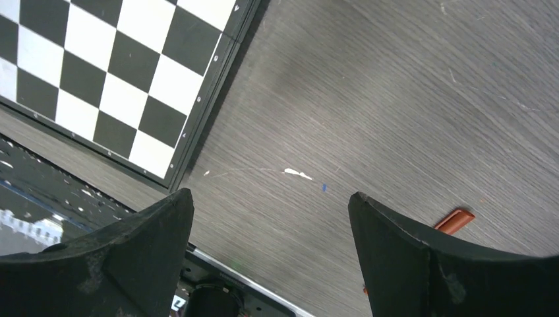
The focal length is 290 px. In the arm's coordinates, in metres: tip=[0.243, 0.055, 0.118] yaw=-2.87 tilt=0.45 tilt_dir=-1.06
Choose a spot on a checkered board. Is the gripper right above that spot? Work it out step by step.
Checkered board: at (111, 64)
Spot straight below the gripper: (286, 129)
Offset right in the picture ≈ -0.151 m
Offset up in the picture ≈ 0.051 m
Picture right, in the arm's axes = (cos(yaw), sin(yaw)) = (cos(-2.87), sin(-2.87)) = (-0.963, -0.268)
Picture up, in the arm's axes = (-sin(yaw), cos(yaw)) = (0.268, -0.963)
Move = offset right × picture right + offset up × picture up = -0.151 × (-0.963, -0.268) + 0.051 × (0.268, -0.963) = (0.159, -0.009) m
Target = tip + move = (0.243, 0.055) + (0.159, -0.009) = (0.402, 0.046) m
Distance to move = √(0.159² + (-0.009)²) = 0.159 m
Lined up (within 0.02 m)? 0.159 ≥ 0.02, so no
